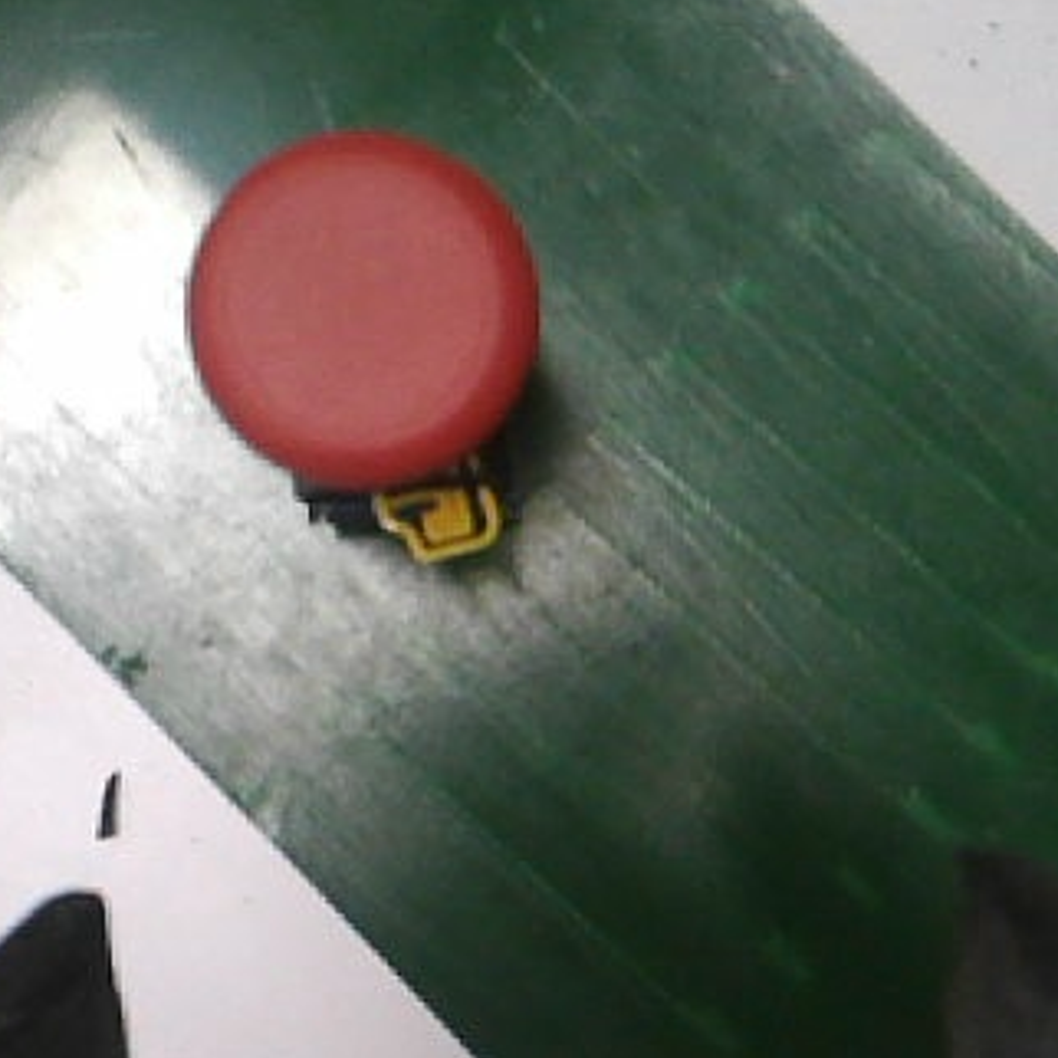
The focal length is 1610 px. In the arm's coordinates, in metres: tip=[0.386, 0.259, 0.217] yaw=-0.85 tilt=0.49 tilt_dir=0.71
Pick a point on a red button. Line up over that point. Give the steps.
Red button: at (369, 284)
Where the gripper would land: (550, 884)
Offset right in the image ~ -0.018 m
Offset up in the image ~ 0.066 m
Image right, in the arm's axes = (cos(yaw), sin(yaw)) = (cos(-0.85), sin(-0.85)) = (0.660, -0.751)
Image up, in the arm's axes = (-sin(yaw), cos(yaw)) = (0.751, 0.660)
Move = offset right * image right + offset up * image up = -0.018 * (0.660, -0.751) + 0.066 * (0.751, 0.660) = (0.038, 0.057) m
Goal = tip + move = (0.386, 0.259) + (0.038, 0.057) = (0.424, 0.316) m
Distance to move = sqrt(0.038**2 + 0.057**2) = 0.069 m
Already lined up (within 0.02 m)? 0.069 >= 0.02, so no
